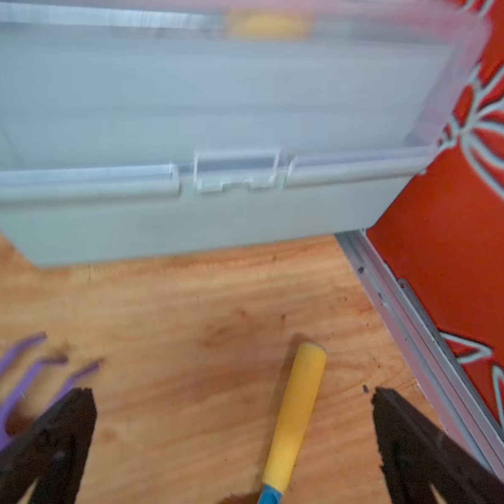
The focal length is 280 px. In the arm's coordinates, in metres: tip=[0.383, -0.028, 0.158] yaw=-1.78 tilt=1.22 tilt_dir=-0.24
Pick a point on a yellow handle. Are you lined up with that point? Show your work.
Yellow handle: at (295, 415)
Spot straight below the gripper: (221, 472)
Offset right in the image ≈ 0.055 m
Offset up in the image ≈ 0.032 m
Image right, in the arm's axes = (cos(yaw), sin(yaw)) = (cos(-1.78), sin(-1.78)) = (-0.208, -0.978)
Image up, in the arm's axes = (-sin(yaw), cos(yaw)) = (0.978, -0.208)
Move = offset right × image right + offset up × image up = 0.055 × (-0.208, -0.978) + 0.032 × (0.978, -0.208) = (0.020, -0.060) m
Target = tip + move = (0.383, -0.028) + (0.020, -0.060) = (0.403, -0.088) m
Distance to move = √(0.020² + (-0.060)²) = 0.063 m
Lined up (within 0.02 m)? 0.063 ≥ 0.02, so no
